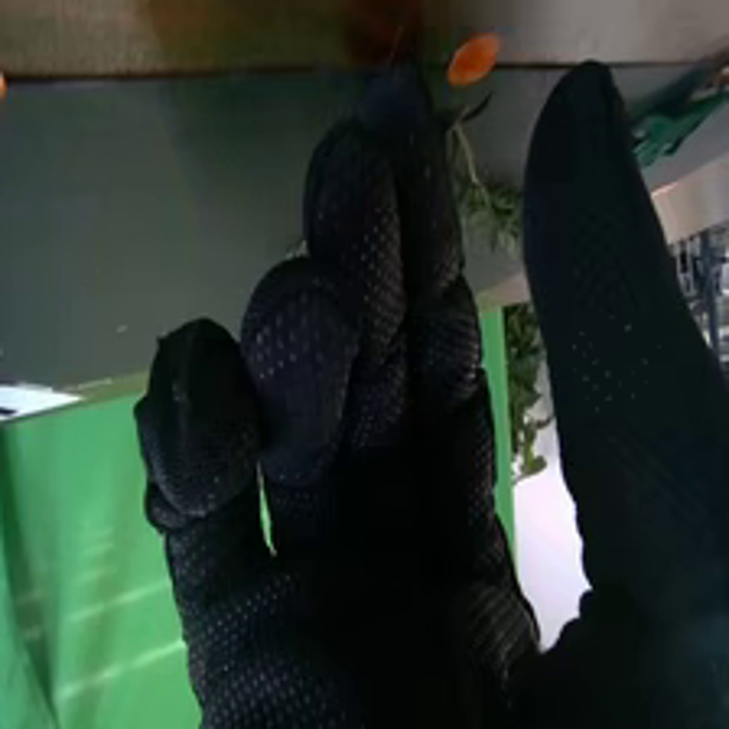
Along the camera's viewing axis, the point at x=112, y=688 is 116.7 centimeters out.
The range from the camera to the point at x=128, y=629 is 119.1 centimeters.
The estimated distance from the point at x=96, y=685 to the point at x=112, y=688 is 4.5 centimeters.
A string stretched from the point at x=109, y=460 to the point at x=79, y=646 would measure 32.9 centimeters.
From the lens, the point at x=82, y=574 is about 115.7 centimeters away.
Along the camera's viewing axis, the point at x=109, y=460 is 119.5 centimeters out.
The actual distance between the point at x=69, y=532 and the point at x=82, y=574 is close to 8.6 centimeters.
